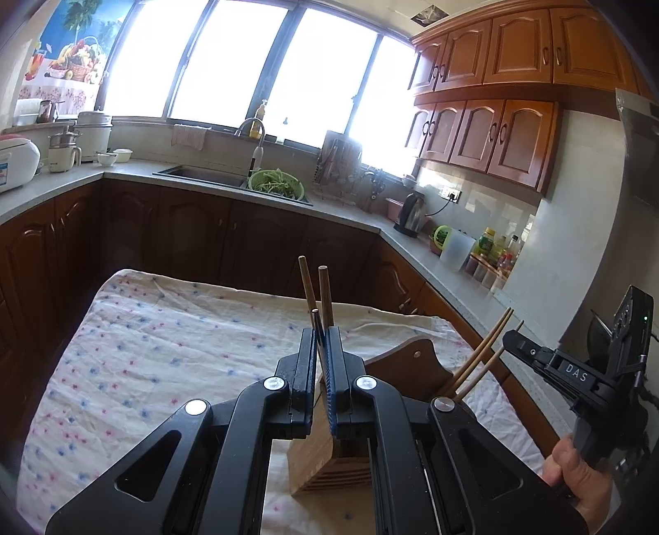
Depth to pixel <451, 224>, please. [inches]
56.0 in
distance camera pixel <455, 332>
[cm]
56.3 cm
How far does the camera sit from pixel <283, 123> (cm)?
145.0 cm
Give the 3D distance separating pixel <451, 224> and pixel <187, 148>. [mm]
1731 mm
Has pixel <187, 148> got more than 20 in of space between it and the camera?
yes
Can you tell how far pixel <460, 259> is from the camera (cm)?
95.6 cm
